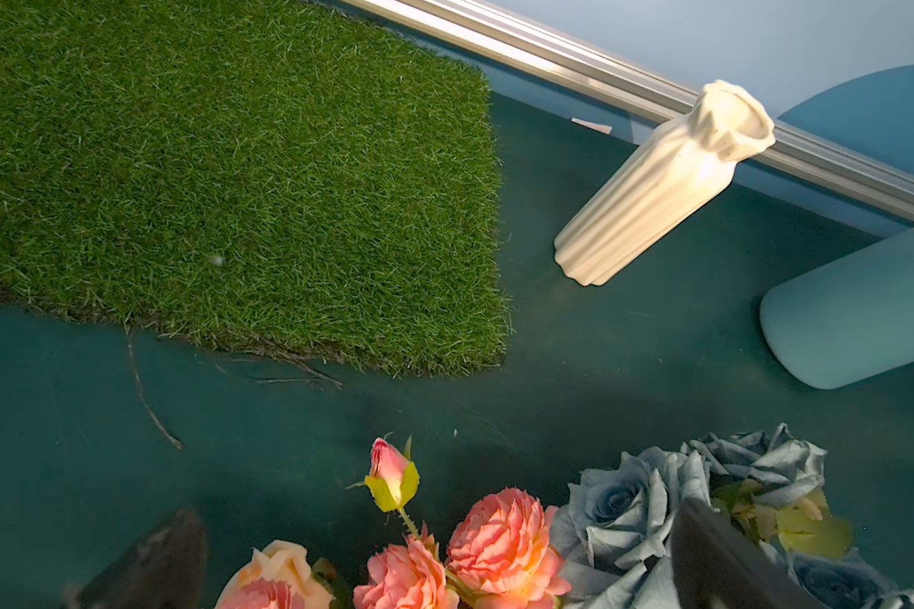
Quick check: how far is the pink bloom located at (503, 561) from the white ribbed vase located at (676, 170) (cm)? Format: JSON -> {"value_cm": 23.1}
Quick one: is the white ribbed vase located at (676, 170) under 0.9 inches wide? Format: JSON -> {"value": false}
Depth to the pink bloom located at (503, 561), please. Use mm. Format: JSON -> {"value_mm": 244}
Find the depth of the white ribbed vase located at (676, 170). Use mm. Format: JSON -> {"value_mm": 290}
